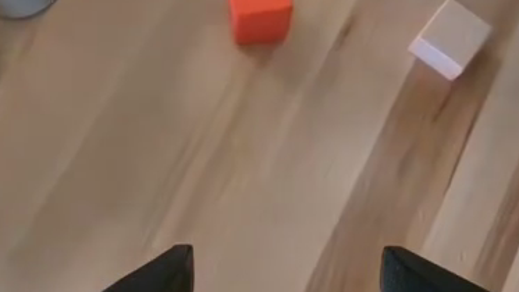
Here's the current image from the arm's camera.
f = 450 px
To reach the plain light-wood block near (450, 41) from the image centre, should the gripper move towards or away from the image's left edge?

away from

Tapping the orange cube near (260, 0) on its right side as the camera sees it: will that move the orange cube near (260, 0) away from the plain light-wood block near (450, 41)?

yes

